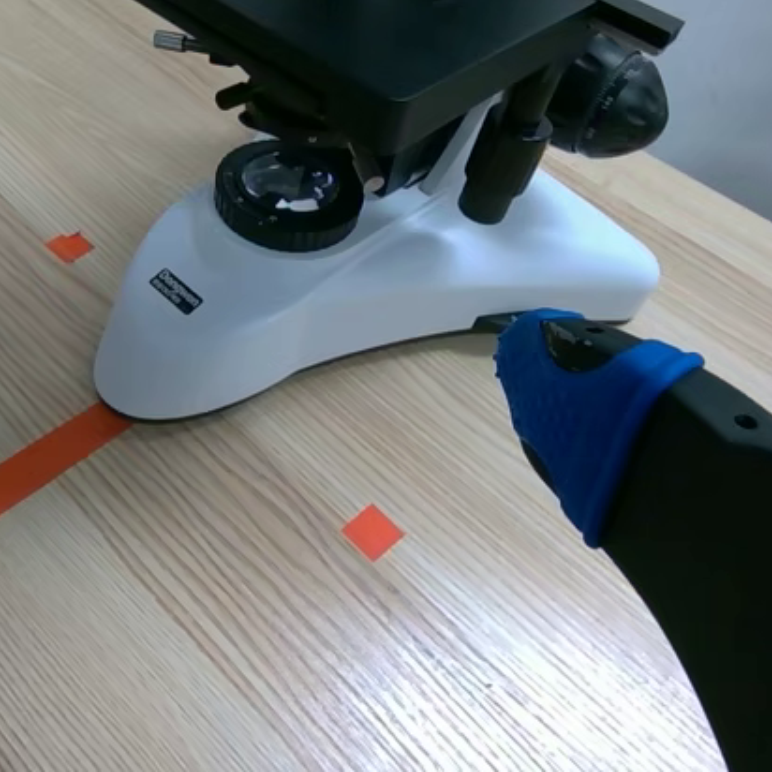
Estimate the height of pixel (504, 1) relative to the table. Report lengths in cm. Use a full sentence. Pixel (504, 1) is 18 cm above the table.
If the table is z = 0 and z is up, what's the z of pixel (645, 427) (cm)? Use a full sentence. Pixel (645, 427) is 21 cm above the table.
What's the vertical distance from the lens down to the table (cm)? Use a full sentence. The lens's height over the table is 28 cm.
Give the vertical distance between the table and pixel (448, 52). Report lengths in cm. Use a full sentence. Relative to the table, the height of pixel (448, 52) is 18 cm.
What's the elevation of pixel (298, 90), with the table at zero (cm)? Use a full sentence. Measured up from the table, pixel (298, 90) is at 17 cm.
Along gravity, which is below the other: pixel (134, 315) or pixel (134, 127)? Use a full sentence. Of pixel (134, 315) and pixel (134, 127), pixel (134, 127) is lower.
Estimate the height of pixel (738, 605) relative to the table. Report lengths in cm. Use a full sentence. Pixel (738, 605) is 21 cm above the table.
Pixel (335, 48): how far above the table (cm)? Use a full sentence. Pixel (335, 48) is 18 cm above the table.
